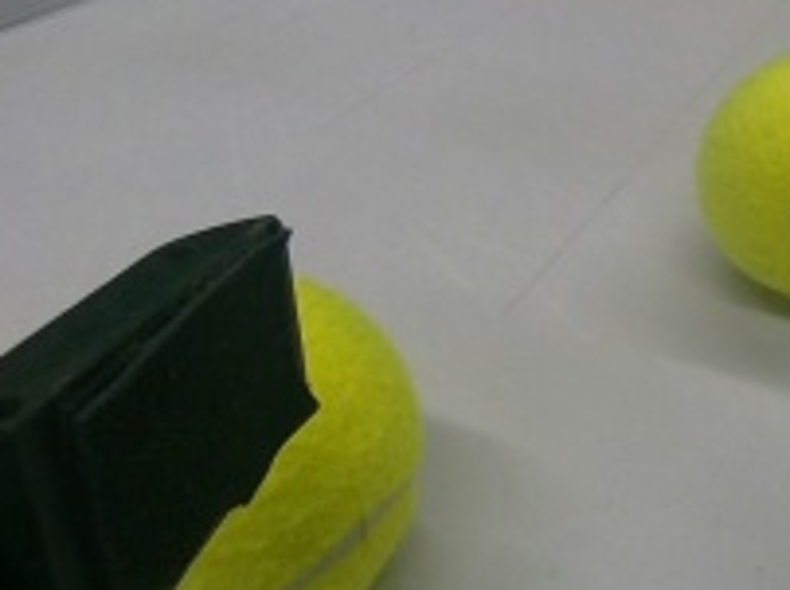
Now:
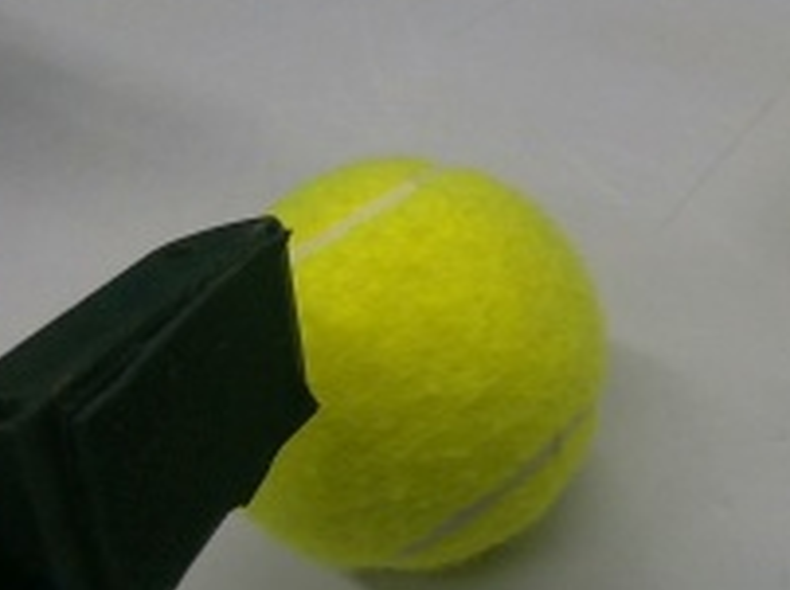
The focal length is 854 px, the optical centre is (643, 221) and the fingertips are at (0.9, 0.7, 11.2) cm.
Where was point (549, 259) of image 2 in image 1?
[355, 355]
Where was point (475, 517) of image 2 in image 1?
out of view
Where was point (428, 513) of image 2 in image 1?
out of view
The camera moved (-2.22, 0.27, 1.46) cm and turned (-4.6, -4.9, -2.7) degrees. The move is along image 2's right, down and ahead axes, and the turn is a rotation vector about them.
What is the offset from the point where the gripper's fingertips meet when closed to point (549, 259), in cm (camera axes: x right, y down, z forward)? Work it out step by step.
In image 1: (355, 355)
Lens distortion: small
Without the rotation = (355, 355) rotated by (4.6, 4.9, 2.7) degrees = (432, 272)
Shift in x = 432 - 549 = -117 px
Pixels from centre = 432 - 643 = -211 px
Depth = (focal length * move right - pixels from centre * move ahead) / shift = (854 * (-2.22) - (-211) * 1.46) / (-117) = (-1895.88 - (-308.06)) / (-117) = -1587.82 / (-117) = 13.6 cm
Right of the camera = (x - centre x) * depth / focal length = (549 - 643) * 13.6 / 854 = -1.5 cm
Down from the camera = (y - centre y) * depth / focal length = (259 - 221) * 13.6 / 854 = 0.6 cm
From the fingertips = (right, down, depth) - fingertips = (-1.5, 0.6, 13.6) - (0.9, 0.7, 11.2) = (-2.4, -0.1, 2.4) cm
Would the fingertips close on that exact spot? no
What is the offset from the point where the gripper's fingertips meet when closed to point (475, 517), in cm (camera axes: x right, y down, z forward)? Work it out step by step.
In image 1: out of view, so can't triangulate
Estimated depth ≈ 12.4 cm
Right of the camera = (x - centre x) * depth / focal length = (475 - 643) * 12.4 / 854 = -2.4 cm
Down from the camera = (y - centre y) * depth / focal length = (517 - 221) * 12.4 / 854 = 4.3 cm
From the fingertips = (right, down, depth) - fingertips = (-2.4, 4.3, 12.4) - (0.9, 0.7, 11.2) = (-3.3, 3.6, 1.2) cm
Would the fingertips close on that exact spot? no
